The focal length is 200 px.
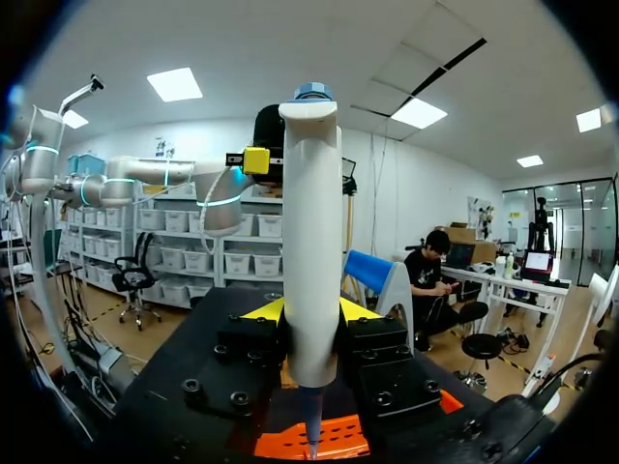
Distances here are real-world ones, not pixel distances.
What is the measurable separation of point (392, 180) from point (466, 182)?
2116 mm

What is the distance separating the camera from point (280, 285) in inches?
91.84

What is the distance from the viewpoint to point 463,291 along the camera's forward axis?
7.973 feet

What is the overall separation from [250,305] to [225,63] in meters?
2.107

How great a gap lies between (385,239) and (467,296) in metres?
1.774

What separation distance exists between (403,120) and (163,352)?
316.3 centimetres

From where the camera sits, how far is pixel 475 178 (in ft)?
11.513

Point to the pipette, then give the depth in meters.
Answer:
[311,222], 0.081 meters

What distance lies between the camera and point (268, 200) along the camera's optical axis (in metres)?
2.101

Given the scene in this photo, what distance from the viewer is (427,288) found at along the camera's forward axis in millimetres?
1491

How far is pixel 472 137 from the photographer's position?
234.0 centimetres

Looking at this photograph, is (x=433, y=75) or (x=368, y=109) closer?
(x=433, y=75)

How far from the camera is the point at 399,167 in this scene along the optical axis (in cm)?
304.4

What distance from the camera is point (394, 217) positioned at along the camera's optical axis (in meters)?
2.985

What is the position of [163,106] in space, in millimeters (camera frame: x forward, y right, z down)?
(1890, -2068, -1642)

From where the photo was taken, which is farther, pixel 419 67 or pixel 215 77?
pixel 215 77

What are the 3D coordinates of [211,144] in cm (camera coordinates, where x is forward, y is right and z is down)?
(244.6, -143.0, -113.4)

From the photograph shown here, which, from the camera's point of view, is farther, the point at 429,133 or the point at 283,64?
the point at 429,133
